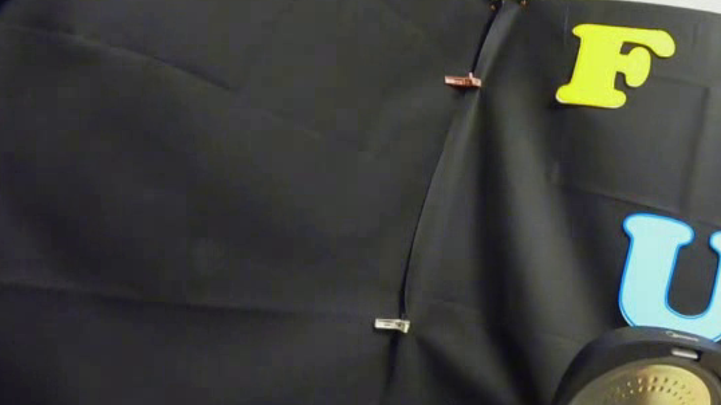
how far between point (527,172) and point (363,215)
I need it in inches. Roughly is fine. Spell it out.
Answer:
Seventeen inches
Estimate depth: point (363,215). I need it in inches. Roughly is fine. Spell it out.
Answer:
Thirty-eight inches
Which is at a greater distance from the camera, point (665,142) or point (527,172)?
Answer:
Point (527,172)
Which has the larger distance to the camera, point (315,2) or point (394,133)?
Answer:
Point (394,133)
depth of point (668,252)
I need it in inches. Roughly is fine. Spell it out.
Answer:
Thirty inches
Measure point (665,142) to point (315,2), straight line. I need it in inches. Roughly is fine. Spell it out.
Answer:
Thirty-four inches
